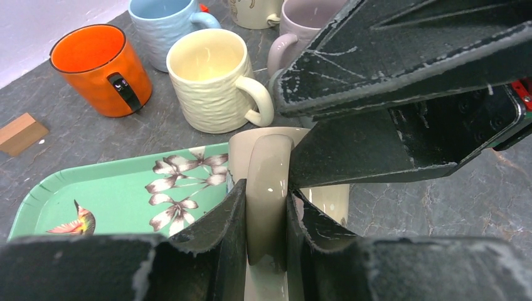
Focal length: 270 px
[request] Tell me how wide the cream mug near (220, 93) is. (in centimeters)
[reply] 8.9
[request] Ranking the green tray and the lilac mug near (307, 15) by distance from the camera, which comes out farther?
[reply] lilac mug
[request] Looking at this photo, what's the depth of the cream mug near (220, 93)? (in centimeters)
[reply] 28.7
